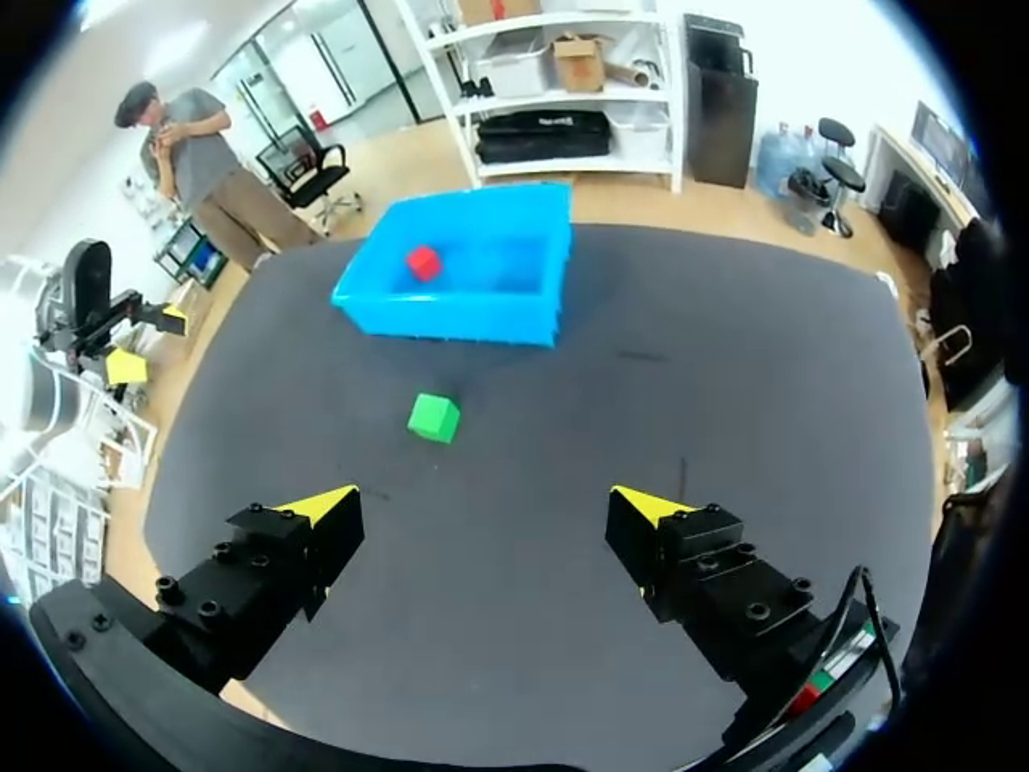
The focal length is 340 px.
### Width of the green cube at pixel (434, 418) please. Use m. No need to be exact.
0.04 metres

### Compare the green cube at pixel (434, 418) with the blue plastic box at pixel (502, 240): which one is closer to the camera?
The green cube

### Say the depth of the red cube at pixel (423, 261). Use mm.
367 millimetres

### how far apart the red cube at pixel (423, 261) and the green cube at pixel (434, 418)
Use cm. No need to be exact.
19 centimetres

